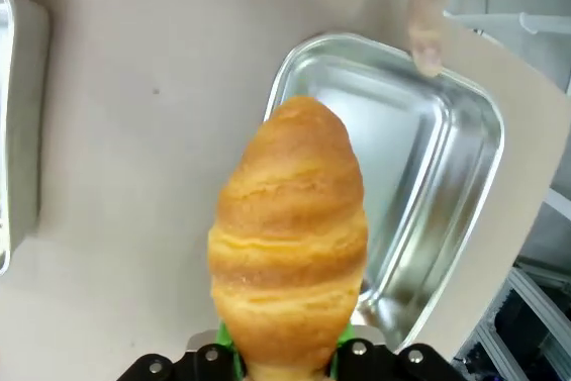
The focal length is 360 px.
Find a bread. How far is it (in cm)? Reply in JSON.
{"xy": [287, 242], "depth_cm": 10.6}
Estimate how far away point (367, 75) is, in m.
0.197
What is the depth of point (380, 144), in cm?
22.0
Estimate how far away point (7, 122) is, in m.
0.155
